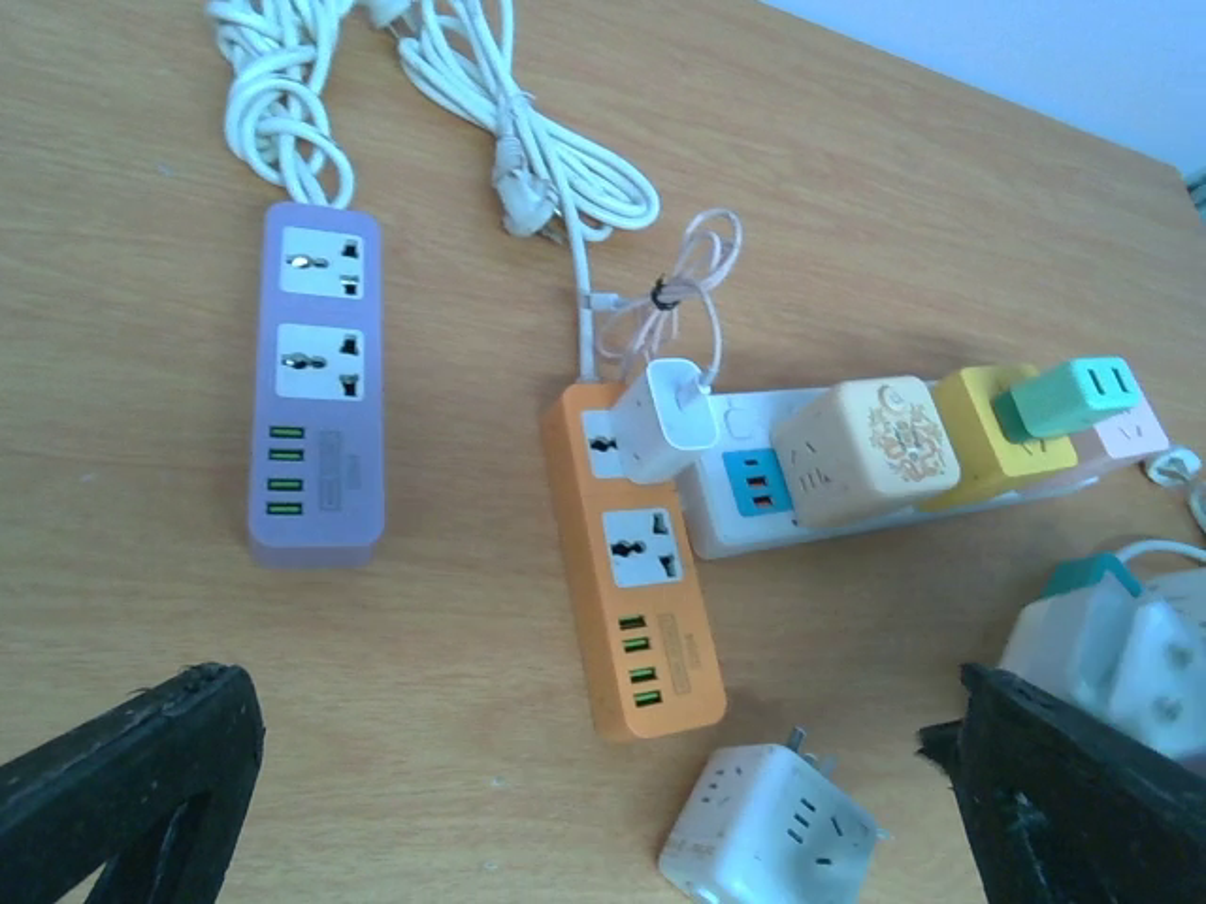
- From the camera's view, the space between the purple power strip near (x=315, y=498) and the white power strip near (x=735, y=518) lies on which side of the white power strip near (x=735, y=518), left or right? Return JSON.
- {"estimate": "left"}
- Which side of the orange power strip near (x=654, y=686), right or left in the image, would need padding to protect it from a sideways knock against the cream cube near (x=863, y=452)? Return JSON.
- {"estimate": "right"}
- If a laser pointer's dot moved from the purple power strip near (x=315, y=498) to the white power strip near (x=735, y=518) on a screen displaying this picture, would it travel right or left? Return JSON.
- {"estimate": "right"}
